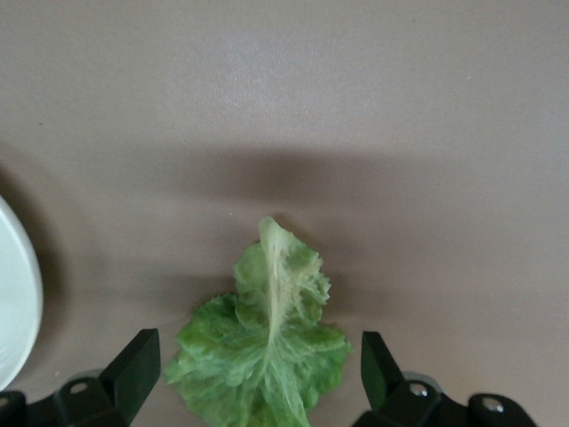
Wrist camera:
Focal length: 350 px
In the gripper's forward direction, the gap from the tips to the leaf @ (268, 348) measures 2.3 in.
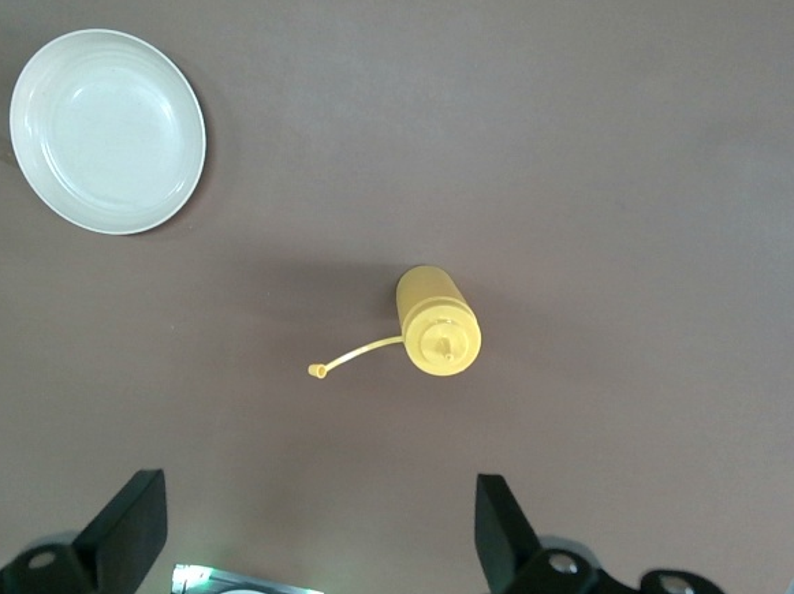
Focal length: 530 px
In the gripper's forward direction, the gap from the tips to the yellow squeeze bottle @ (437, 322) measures 10.2 in.
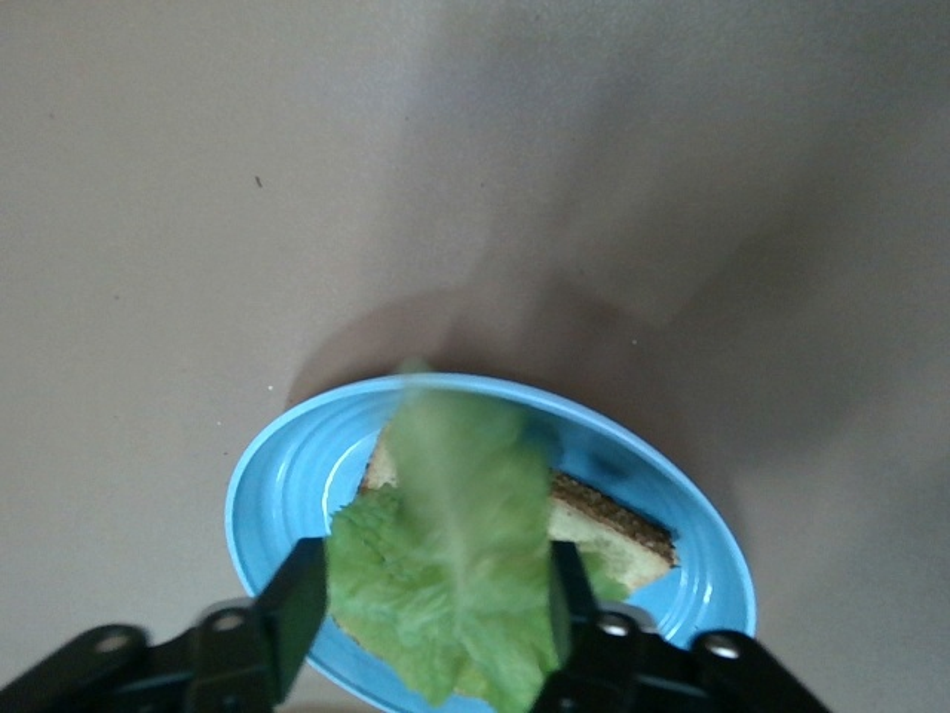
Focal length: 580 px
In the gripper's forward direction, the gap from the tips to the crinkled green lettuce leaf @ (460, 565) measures 1.2 in.
